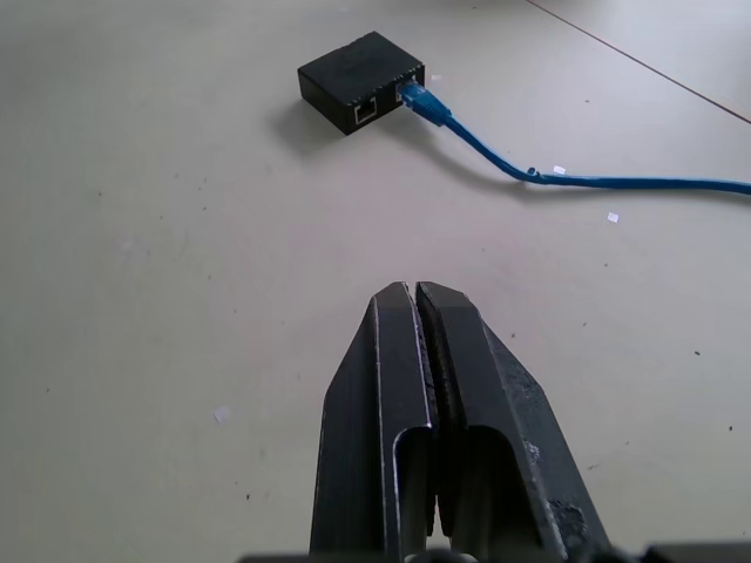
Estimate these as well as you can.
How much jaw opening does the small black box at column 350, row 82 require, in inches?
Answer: About 2.5 in
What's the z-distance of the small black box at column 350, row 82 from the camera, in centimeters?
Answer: About 25.4 cm
